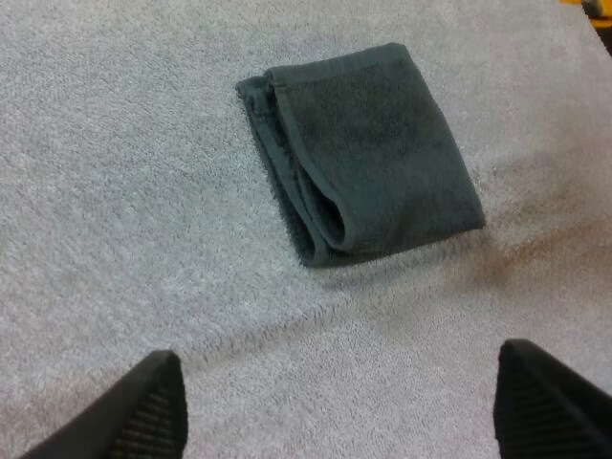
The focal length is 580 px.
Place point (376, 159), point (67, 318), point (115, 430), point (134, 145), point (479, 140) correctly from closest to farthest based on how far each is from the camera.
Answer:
1. point (115, 430)
2. point (67, 318)
3. point (134, 145)
4. point (376, 159)
5. point (479, 140)

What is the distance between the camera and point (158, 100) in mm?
365

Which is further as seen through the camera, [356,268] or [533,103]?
[533,103]

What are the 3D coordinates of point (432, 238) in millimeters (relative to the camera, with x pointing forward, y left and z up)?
(394, -77, 1)

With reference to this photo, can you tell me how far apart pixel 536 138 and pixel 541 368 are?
47.5 centimetres

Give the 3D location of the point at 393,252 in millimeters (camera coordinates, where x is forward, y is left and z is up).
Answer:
(386, -50, -9)

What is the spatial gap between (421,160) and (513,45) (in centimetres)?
22.9

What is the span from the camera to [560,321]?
17.91 inches

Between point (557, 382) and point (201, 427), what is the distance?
25.5cm

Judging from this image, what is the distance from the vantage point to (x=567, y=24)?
0.616 meters

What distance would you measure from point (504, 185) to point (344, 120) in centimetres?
16.0

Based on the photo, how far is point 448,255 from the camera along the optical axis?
427 millimetres

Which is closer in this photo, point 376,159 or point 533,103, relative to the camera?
point 376,159

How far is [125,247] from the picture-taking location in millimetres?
323

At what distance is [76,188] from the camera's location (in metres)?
0.322

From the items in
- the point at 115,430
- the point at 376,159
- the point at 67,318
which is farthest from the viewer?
the point at 376,159

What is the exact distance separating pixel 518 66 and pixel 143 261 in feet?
1.318

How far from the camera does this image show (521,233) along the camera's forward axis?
1.541 ft

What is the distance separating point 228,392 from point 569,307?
28.9cm

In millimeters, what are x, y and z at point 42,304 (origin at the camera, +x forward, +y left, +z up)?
(294, 138, -32)

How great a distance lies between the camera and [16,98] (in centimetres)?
32.6

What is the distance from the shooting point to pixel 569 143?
540 millimetres
